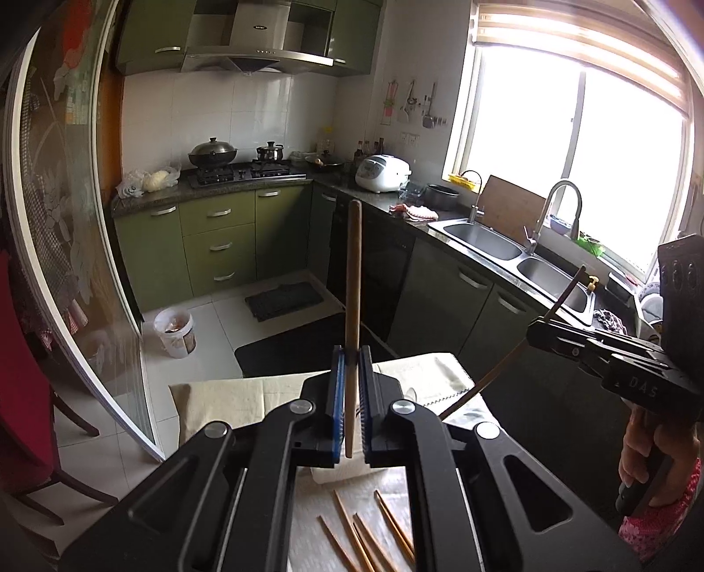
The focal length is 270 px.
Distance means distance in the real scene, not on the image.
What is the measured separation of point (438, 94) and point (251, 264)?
5.468 ft

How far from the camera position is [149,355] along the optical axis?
123.1 cm

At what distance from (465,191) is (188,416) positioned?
162.6cm

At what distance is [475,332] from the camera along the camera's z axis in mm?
996

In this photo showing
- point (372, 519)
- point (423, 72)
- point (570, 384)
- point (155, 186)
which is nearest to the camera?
point (372, 519)

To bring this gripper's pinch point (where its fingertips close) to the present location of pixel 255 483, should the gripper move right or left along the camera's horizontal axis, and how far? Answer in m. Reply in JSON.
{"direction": "left", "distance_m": 0.022}

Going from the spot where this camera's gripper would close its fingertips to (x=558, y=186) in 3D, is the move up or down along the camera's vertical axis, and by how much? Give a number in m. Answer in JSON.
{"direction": "up", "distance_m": 0.481}

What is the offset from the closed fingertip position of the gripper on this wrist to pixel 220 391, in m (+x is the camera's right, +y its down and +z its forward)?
(-0.249, 0.164, 0.323)

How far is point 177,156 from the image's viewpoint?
1443mm

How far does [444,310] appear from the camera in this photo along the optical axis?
110.9cm

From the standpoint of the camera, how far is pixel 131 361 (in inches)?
37.96

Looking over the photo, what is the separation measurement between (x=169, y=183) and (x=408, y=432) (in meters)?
1.786

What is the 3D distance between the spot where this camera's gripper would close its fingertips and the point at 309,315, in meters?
1.640

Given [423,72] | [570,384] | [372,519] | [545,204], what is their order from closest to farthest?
[372,519]
[570,384]
[545,204]
[423,72]

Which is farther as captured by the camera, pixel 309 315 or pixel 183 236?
pixel 309 315

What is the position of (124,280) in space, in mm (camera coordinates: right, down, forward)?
(-1322, -47, 1181)

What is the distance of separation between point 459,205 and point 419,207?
0.380m

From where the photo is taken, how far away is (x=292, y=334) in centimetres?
158.4

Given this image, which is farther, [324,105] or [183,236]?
[324,105]

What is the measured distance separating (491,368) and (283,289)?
4.727ft

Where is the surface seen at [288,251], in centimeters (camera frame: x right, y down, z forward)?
(-43.1, -26.3, 185.9)

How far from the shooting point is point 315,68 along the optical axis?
141.4 centimetres

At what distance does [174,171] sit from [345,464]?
1.792 m

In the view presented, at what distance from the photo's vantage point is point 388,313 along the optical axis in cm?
142.3

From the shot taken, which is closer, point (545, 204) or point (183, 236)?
point (545, 204)

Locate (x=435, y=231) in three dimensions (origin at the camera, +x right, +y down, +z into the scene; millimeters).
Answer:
(363, -241, 1095)

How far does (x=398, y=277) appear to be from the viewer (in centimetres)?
128.4
